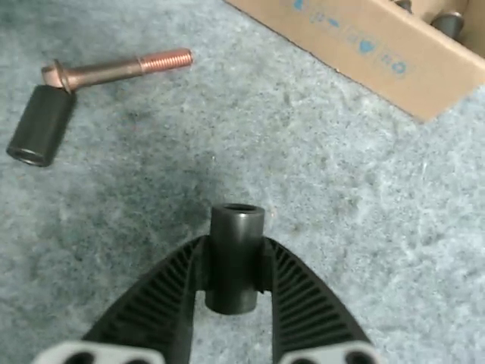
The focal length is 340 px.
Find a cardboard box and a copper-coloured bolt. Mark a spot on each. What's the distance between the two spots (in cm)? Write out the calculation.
Cardboard box: pixel (388, 48), depth ~ 18.4 cm
Copper-coloured bolt: pixel (68, 79), depth ~ 16.1 cm
Offset across the image ~ 16.1 cm
Depth offset = 18.4 - 16.1 = 2.3 cm
Straight-line distance = sqrt(offset across the image**2 + depth offset**2) = sqrt(16.1**2 + 2.3**2) = 16.3 cm
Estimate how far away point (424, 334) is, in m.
0.168
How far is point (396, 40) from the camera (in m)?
0.178
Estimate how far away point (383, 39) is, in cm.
18.1
